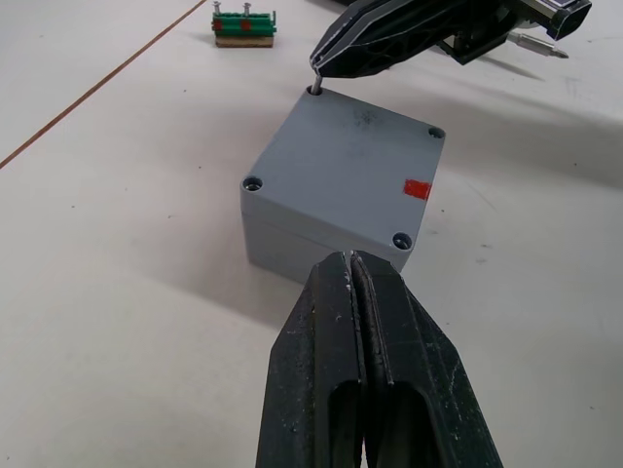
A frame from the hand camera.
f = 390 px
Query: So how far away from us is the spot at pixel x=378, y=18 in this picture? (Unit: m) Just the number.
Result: 0.160
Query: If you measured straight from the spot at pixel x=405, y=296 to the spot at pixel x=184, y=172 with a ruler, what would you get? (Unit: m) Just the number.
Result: 0.176
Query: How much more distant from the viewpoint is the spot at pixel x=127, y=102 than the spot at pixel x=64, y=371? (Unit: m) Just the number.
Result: 0.087
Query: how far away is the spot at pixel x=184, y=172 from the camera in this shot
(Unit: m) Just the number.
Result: 0.217
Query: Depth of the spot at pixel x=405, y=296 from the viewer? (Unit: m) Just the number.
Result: 0.073
